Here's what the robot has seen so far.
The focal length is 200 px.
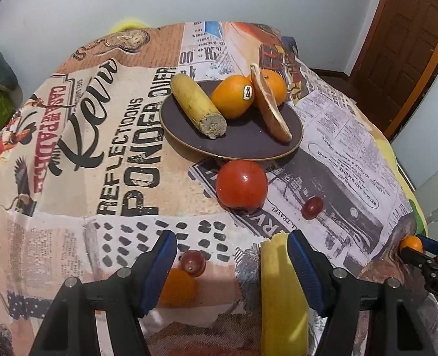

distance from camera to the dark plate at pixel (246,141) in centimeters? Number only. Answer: 23.9
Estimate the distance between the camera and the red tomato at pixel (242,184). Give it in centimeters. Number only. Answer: 16.7
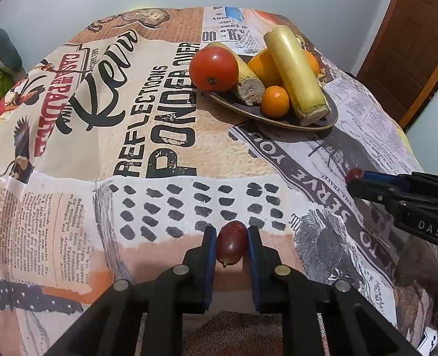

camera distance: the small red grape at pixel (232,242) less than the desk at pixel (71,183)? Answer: yes
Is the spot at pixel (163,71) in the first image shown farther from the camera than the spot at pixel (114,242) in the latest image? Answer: yes
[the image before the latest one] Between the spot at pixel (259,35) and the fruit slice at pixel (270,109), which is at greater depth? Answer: spot at pixel (259,35)
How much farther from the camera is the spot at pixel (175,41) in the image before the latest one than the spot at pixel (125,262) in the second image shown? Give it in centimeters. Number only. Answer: 31.9
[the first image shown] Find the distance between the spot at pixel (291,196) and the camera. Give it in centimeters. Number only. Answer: 20.5
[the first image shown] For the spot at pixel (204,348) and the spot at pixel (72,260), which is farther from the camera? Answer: spot at pixel (72,260)
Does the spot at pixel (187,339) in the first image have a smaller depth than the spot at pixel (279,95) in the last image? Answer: yes
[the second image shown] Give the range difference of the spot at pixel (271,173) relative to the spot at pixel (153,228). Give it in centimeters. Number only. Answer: 3.8
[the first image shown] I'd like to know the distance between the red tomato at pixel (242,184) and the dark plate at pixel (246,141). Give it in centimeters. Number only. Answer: 8.8
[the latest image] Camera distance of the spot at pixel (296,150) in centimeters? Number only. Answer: 18.3
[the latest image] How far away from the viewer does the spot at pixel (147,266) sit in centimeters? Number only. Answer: 10.4
